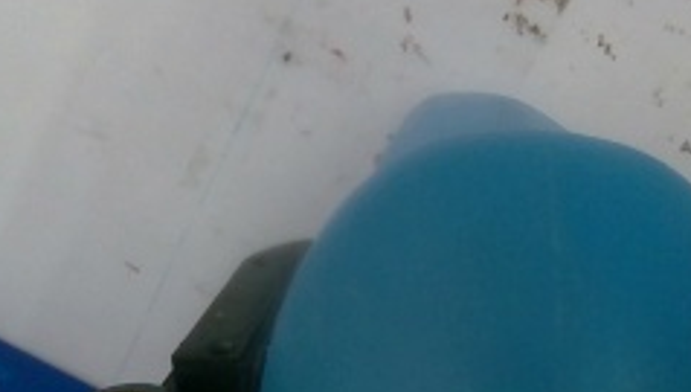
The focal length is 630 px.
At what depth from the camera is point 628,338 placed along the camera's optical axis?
2.48 inches

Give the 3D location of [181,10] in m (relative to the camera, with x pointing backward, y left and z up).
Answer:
(-0.221, 0.053, 0.061)

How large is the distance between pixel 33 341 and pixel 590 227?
23.6 centimetres

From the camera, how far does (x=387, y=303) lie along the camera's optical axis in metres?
0.070

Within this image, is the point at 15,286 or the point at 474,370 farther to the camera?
the point at 15,286

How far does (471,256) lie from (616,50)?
161 millimetres

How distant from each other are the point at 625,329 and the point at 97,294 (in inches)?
8.52

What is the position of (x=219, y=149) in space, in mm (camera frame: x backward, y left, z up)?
(-226, 43, 16)

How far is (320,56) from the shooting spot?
0.216m

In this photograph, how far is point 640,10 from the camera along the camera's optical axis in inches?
7.82

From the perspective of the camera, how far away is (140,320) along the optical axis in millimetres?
241

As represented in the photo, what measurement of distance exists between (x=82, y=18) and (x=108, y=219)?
68 millimetres

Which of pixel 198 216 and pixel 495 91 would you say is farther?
pixel 198 216

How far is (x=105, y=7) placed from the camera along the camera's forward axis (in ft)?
0.737

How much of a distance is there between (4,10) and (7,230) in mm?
77

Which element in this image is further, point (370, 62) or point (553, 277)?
point (370, 62)

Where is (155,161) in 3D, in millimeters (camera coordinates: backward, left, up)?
(-230, 65, 12)

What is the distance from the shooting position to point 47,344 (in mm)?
248

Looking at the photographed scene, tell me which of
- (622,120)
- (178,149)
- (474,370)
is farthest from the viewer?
(178,149)

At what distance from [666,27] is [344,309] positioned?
176mm

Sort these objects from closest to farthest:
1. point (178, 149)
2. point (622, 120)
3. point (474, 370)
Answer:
1. point (474, 370)
2. point (622, 120)
3. point (178, 149)

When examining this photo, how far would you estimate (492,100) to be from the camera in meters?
0.204

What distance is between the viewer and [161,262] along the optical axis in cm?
23.6
